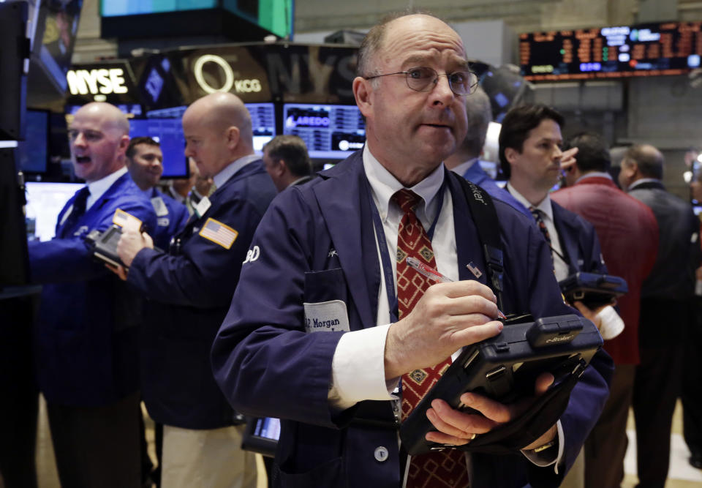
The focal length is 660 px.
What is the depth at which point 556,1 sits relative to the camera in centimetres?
1158

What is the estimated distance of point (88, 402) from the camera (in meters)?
2.80

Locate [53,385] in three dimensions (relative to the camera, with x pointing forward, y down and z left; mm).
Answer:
(2820, 605, 1278)

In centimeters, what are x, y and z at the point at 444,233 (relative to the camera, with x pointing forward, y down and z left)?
(150, -2, -21)

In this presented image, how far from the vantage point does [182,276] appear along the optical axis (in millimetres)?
2523

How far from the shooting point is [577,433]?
4.42ft

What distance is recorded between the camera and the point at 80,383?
279cm

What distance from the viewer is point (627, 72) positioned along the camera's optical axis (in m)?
10.5

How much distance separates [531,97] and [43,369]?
691 centimetres

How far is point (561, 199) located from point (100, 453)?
8.83 ft

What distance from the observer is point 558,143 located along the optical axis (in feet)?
9.78

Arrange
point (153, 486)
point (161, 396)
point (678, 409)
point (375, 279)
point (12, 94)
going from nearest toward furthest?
point (375, 279) → point (12, 94) → point (161, 396) → point (153, 486) → point (678, 409)

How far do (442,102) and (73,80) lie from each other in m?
8.09

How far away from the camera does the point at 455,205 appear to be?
1512mm

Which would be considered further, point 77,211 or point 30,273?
point 77,211

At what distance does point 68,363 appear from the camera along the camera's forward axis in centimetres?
279

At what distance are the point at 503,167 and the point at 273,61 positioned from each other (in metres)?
4.47

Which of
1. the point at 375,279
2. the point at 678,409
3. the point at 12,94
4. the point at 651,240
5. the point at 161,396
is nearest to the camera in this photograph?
the point at 375,279

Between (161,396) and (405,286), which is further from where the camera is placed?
(161,396)

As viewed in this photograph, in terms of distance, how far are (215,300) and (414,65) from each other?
1.45 m

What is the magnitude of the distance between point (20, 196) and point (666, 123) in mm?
11173

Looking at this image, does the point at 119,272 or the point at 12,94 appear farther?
the point at 119,272

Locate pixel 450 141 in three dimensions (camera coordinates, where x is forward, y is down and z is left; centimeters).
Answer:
(149, -23, -23)
